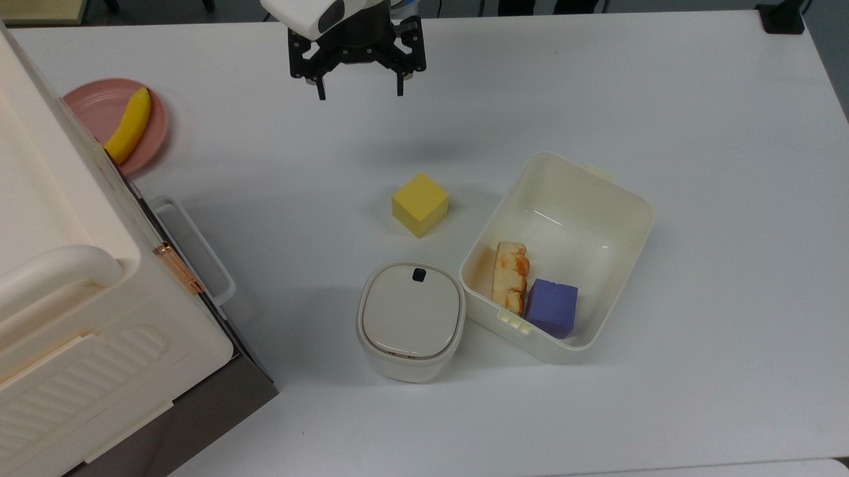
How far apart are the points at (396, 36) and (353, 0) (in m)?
0.114
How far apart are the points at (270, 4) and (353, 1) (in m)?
0.071
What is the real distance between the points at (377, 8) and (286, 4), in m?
0.091
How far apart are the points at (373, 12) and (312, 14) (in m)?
0.077
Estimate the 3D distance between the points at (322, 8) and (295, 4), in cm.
2.4
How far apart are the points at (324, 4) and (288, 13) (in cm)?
3.1
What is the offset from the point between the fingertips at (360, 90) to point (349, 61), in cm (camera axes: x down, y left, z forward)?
-1.5, 0.4, -6.6
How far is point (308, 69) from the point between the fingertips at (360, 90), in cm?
7.5
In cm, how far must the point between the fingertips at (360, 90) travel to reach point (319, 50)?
7.6
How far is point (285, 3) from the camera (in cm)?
50.2
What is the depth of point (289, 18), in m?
0.503
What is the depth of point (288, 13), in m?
0.501
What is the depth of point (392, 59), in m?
0.646
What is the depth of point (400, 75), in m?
0.675
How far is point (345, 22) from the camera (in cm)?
55.8
